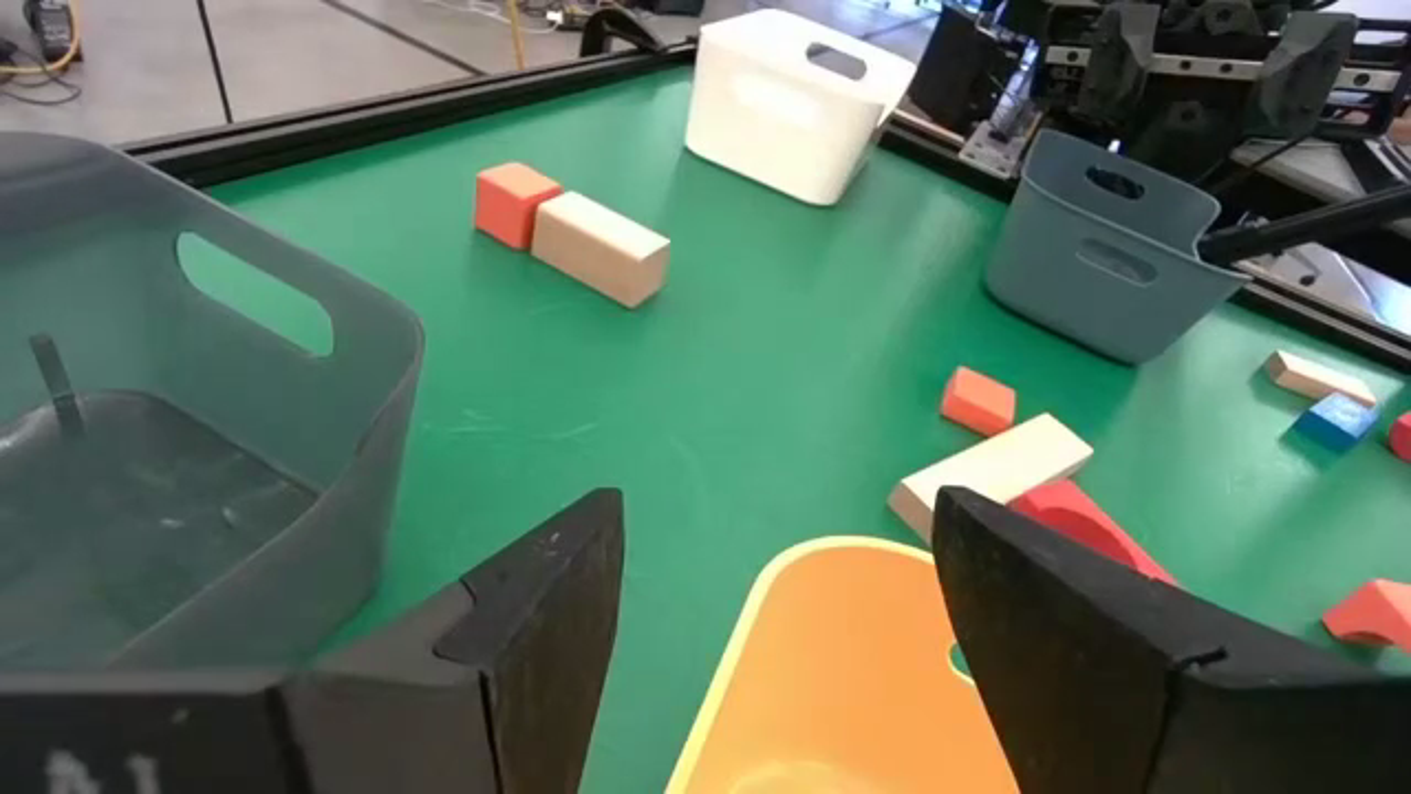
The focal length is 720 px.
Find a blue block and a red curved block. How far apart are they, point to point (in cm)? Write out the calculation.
Blue block: at (1334, 422), depth: about 44.8 cm
Red curved block: at (1370, 620), depth: about 29.5 cm
Gap across the image: about 14.4 cm
Depth gap = 44.8 - 29.5 = 15.3 cm
Straight-line distance = sqrt(gap across the image^2 + depth gap^2) = sqrt(14.4^2 + 15.3^2) = 21.0 cm
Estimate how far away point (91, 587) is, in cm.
18.9
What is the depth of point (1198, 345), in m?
0.524
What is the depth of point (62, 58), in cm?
209.4
